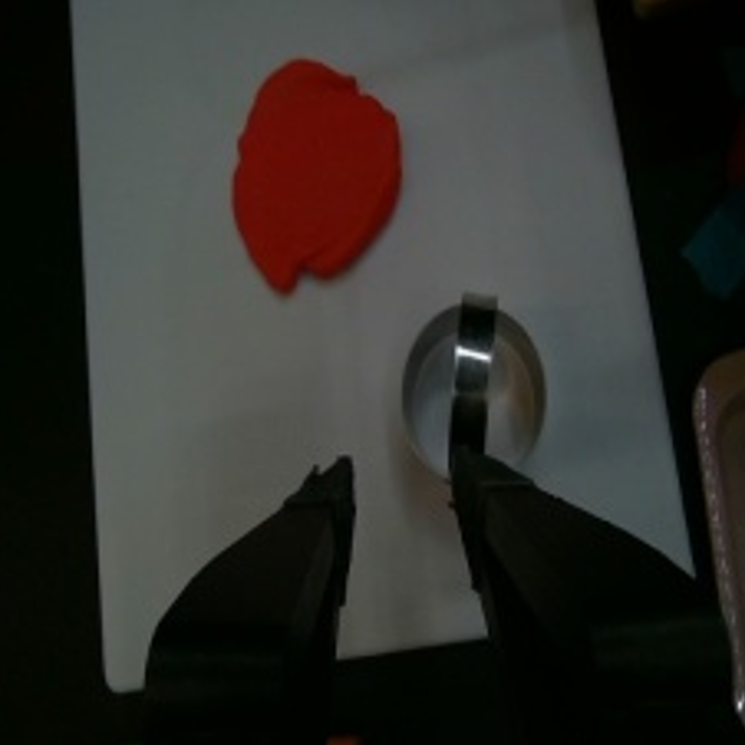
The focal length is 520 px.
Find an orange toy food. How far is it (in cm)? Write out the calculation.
Pixel: (318, 173)
Edges: (241, 153), (391, 213)
Size in the image = √((391 - 241)² + (213 - 153)²) = 162 px
Physical size ≈ 7.6 cm
Depth = focal length × physical size / size in the image = 520 × 7.6 / 162 = 24.4 cm
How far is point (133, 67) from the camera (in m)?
0.264
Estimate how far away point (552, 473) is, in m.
0.215
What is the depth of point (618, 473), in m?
0.208
